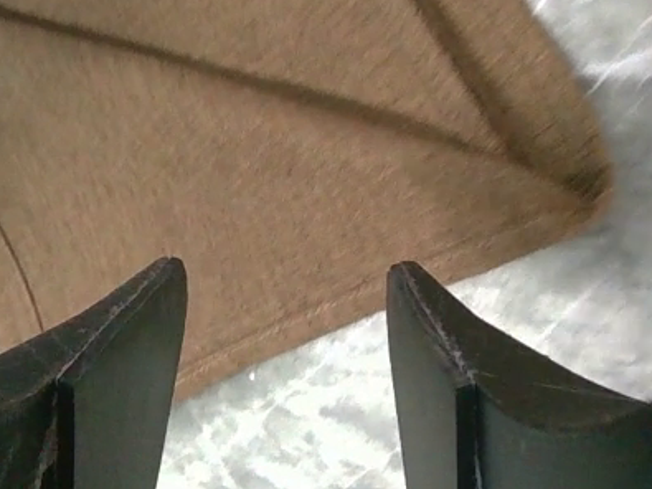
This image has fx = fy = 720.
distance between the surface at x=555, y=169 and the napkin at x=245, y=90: 4.1 inches
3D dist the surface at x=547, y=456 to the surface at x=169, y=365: 3.7 inches
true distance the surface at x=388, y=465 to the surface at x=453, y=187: 3.6 inches
